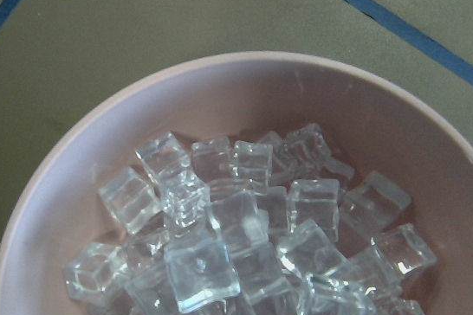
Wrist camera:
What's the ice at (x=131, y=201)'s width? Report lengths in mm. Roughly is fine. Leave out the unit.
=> 26
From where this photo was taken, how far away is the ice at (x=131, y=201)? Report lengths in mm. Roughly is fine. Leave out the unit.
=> 198
